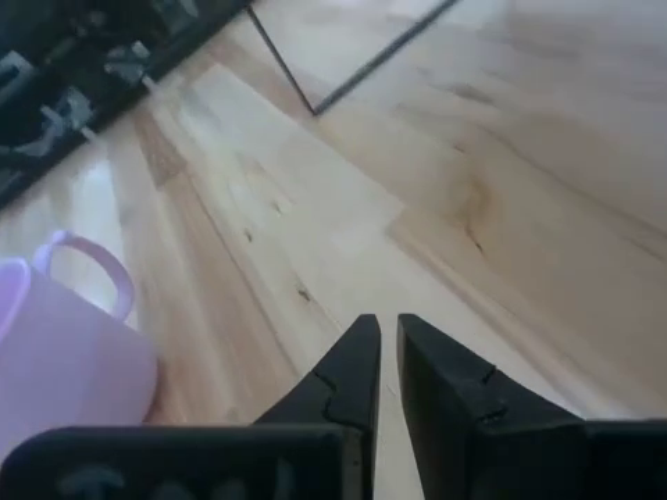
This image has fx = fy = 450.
I'd like to know which is nearer the camera: the pink mug seen at <10, 363> or the point at <434, 457>. The point at <434, 457>
Is it the point at <70, 172> or the point at <25, 461> that's farther from the camera? The point at <70, 172>
For this image, determine the depth of the point at <152, 459>. [cm] Round it. About 3 cm
How far off is the point at <59, 322> from whoever took this picture? [cm] Round it. About 20 cm
does the point at <22, 181> sit further than 28 cm away from the lens Yes
I want to know how far the point at <238, 331> is from the camera. [cm] Round it. About 25 cm
